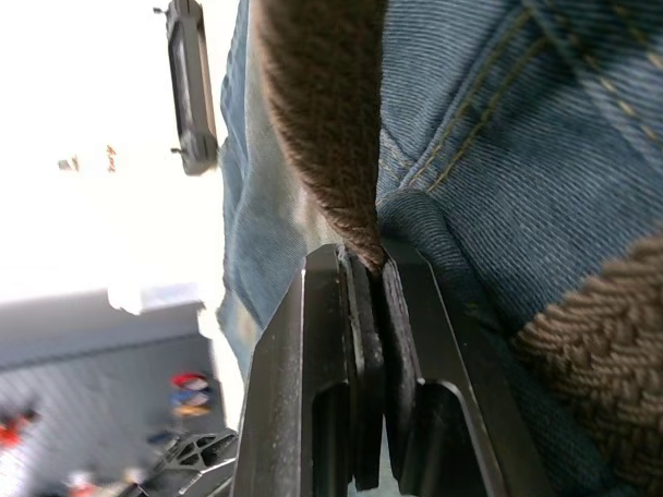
How far away from the viewer does the surface at (x=80, y=134) sit? I need it in inches. Answer in JSON. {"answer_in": 26.1}
How far away from the viewer does the surface at (x=604, y=288) sit? I need it in inches. Answer in JSON. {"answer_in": 2.5}
How far away from the viewer does the surface at (x=315, y=49) sit? I need it in inches. Answer in JSON. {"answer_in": 2.5}
